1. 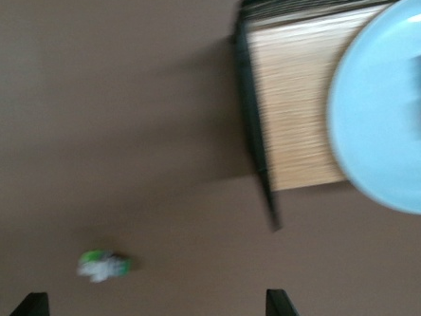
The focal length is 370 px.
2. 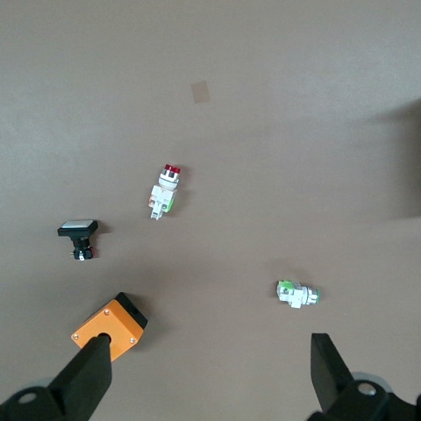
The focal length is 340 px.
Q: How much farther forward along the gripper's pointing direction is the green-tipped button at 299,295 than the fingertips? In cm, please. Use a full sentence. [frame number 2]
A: Along where the gripper points, the separation between its tips and the green-tipped button at 299,295 is 35.9 cm.
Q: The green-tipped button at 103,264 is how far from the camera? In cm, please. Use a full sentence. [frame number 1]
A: The z-distance from the camera to the green-tipped button at 103,264 is 53.2 cm.
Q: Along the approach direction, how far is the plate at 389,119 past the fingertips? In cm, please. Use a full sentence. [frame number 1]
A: Projected onto the approach axis, the distance from the fingertips to the plate at 389,119 comes to 14.9 cm.
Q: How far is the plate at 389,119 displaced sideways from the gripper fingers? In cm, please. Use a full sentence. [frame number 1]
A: The TCP must translate sideways to align with the plate at 389,119, by 18.2 cm right.
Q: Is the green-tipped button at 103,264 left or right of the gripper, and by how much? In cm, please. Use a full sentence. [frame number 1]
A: The sideways correction needed to align the end effector with the green-tipped button at 103,264 is 10.5 cm left.
